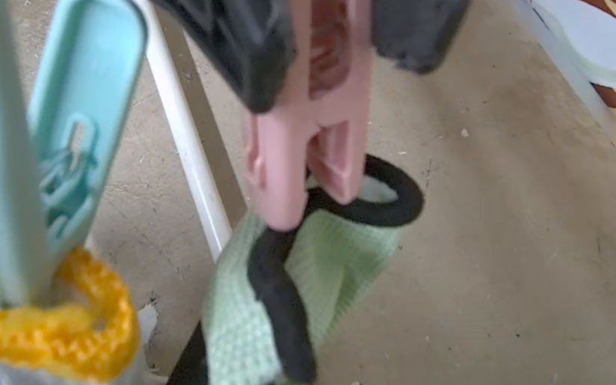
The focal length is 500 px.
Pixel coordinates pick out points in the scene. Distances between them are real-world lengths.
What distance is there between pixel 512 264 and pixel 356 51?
26.3 centimetres

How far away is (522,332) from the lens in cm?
30.3

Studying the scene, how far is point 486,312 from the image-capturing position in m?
0.301

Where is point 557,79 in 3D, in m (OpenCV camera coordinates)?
(0.172, -0.077, 0.377)

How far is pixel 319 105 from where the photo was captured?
8.2 centimetres

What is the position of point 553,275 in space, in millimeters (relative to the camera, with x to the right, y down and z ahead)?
(137, 41, 320)

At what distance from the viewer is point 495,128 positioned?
348 millimetres

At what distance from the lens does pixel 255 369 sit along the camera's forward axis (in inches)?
3.23

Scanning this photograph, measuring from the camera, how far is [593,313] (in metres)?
0.317

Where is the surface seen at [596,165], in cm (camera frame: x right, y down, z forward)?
(18.3, -2.0, 35.7)

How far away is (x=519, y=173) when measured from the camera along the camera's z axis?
34.0 cm

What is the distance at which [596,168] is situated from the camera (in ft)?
1.165

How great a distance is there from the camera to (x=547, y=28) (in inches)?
16.38

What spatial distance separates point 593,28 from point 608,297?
18.8 centimetres
